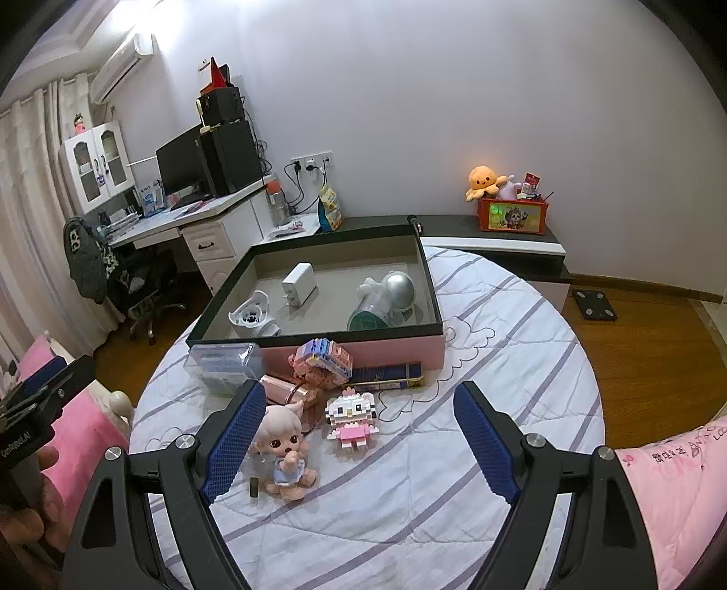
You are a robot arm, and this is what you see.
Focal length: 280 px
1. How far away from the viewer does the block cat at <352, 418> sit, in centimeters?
22.3 cm.
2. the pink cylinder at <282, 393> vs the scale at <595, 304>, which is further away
The scale.
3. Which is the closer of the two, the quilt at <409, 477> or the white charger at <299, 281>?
The quilt.
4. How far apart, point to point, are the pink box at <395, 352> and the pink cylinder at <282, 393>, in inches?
4.3 in.
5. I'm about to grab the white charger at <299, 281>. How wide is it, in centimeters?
5.8 cm.
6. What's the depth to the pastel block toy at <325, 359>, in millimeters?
237 mm.
